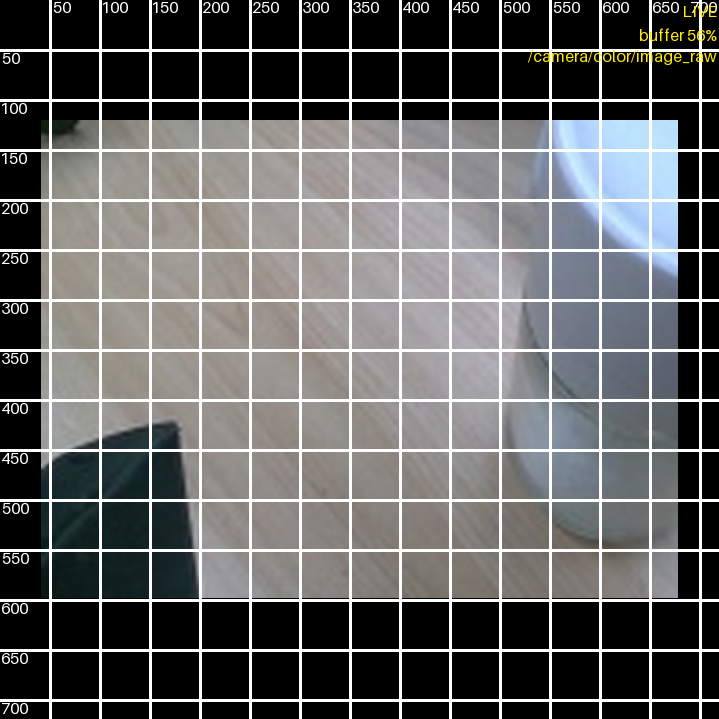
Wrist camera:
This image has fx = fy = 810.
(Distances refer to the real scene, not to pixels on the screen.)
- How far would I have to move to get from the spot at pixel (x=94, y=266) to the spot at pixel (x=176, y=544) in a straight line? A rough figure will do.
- 219 mm
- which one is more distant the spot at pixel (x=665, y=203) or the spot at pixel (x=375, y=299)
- the spot at pixel (x=375, y=299)
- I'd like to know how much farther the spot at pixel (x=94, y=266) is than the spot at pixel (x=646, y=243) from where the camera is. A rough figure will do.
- 171 mm
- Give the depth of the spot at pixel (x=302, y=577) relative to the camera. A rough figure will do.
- 231 mm
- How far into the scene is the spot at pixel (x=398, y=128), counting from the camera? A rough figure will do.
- 304 mm
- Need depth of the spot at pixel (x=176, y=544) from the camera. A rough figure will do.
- 85 mm
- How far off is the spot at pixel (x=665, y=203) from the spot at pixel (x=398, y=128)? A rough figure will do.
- 197 mm
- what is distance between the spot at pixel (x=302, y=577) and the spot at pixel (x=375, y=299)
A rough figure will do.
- 93 mm
